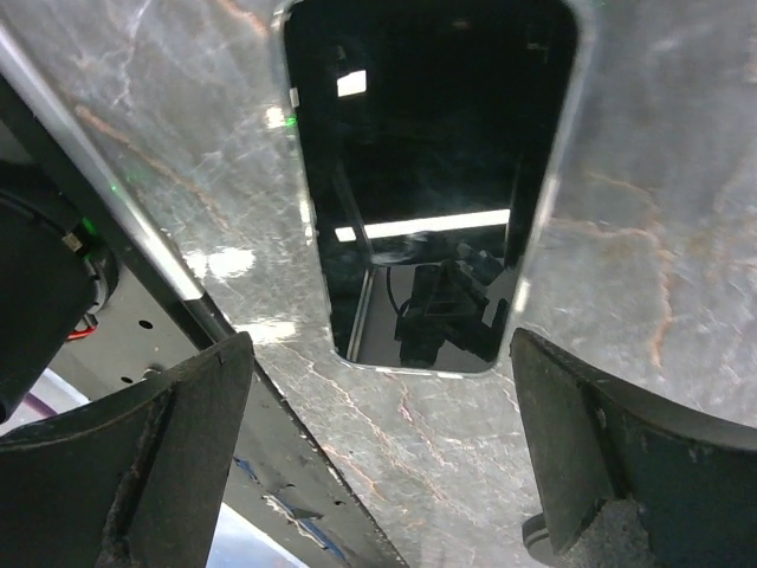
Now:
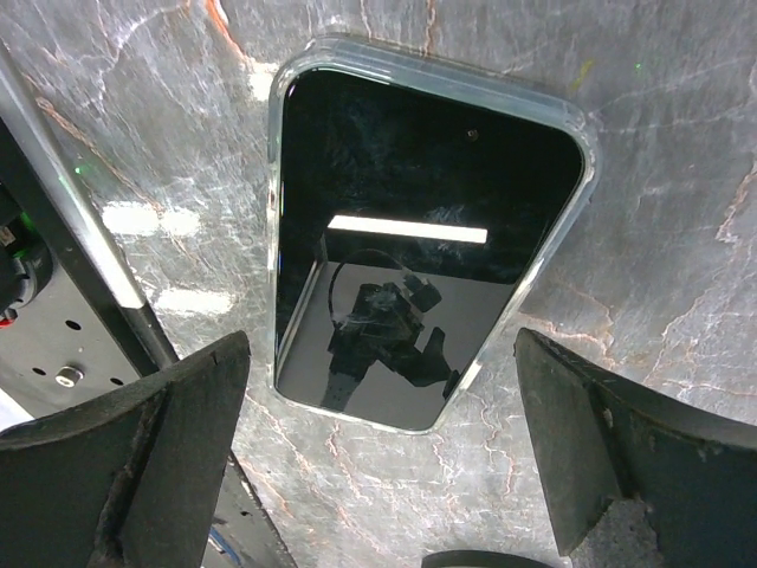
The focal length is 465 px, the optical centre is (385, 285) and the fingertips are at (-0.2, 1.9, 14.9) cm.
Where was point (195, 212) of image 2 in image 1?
[229, 185]
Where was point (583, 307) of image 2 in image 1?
[623, 196]
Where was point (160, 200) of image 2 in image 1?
[196, 181]
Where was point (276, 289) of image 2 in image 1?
[316, 249]
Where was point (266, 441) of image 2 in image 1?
[342, 419]
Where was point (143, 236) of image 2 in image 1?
[188, 221]
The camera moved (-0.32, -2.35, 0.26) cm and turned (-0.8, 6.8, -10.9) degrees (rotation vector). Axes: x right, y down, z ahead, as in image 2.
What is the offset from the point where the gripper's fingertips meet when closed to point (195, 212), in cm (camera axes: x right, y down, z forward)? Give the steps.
In image 1: (229, 185)
Lens distortion: small
Without the rotation = (229, 185) rotated by (0.8, -6.8, 10.9) degrees = (188, 139)
Shift in y = 139 − 212 = -73 px
Pixels from centre = 139 − 285 = -146 px
Depth = (focal length × move down − pixels from centre × move ahead) ÷ shift = (465 × (-2.35) − (-146) × 0.26) ÷ (-73) = (-1092.75 − (-37.96)) ÷ (-73) = -1054.79 ÷ (-73) = 14.4 cm
Right of the camera = (x − centre x) × depth ÷ focal length = (195 − 385) × 14.4 ÷ 465 = -5.9 cm
Down from the camera = (y − centre y) × depth ÷ focal length = (212 − 285) × 14.4 ÷ 465 = -2.3 cm
Offset = (right, down, depth) − fingertips = (-5.9, -2.3, 14.4) − (-0.2, 1.9, 14.9) = (-5.7, -4.2, -0.5) cm
Would closing now pinch that exact spot? no
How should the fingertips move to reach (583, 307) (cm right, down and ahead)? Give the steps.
In image 1: (623, 196)
Lens distortion: small
Without the rotation = (623, 196) rotated by (0.8, -6.8, 10.9) degrees = (570, 233)
Shift in y = 233 − 307 = -74 px
Pixels from centre = 233 − 285 = -52 px
Depth = (focal length × move down − pixels from centre × move ahead) ÷ shift = (465 × (-2.35) − (-52) × 0.26) ÷ (-74) = (-1092.75 − (-13.52)) ÷ (-74) = -1079.23 ÷ (-74) = 14.6 cm
Right of the camera = (x − centre x) × depth ÷ focal length = (583 − 385) × 14.6 ÷ 465 = 6.2 cm
Down from the camera = (y − centre y) × depth ÷ focal length = (307 − 285) × 14.6 ÷ 465 = 0.7 cm
Offset = (right, down, depth) − fingertips = (6.2, 0.7, 14.6) − (-0.2, 1.9, 14.9) = (6.4, -1.2, -0.3) cm
Would closing now pinch that exact spot? no
